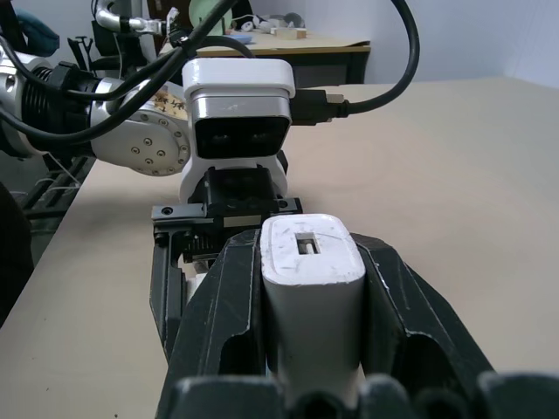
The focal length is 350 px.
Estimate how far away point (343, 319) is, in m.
0.069
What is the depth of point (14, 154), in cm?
24.6
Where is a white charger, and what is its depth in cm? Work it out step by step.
Location: (307, 292)
Endpoints: (269, 309), (362, 306)
Size in pixels = √((362 - 269)² + (309 - 306)²) = 93 px
Real size ≈ 1.9 cm
Depth = focal length · real size / size in pixels = 350 · 1.9 / 93 = 7.2 cm
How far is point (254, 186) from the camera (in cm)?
18.4
